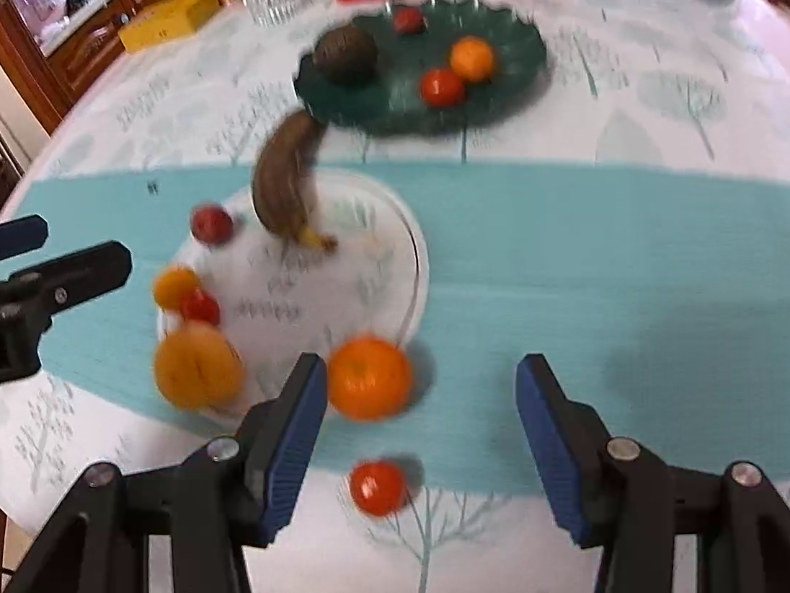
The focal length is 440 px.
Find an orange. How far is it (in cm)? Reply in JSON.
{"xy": [370, 376], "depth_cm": 20.7}
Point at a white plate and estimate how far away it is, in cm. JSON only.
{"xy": [377, 214], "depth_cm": 31.1}
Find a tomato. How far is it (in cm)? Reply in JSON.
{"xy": [377, 486], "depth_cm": 18.4}
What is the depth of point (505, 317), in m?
0.253
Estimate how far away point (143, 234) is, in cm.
34.0
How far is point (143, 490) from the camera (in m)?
0.066
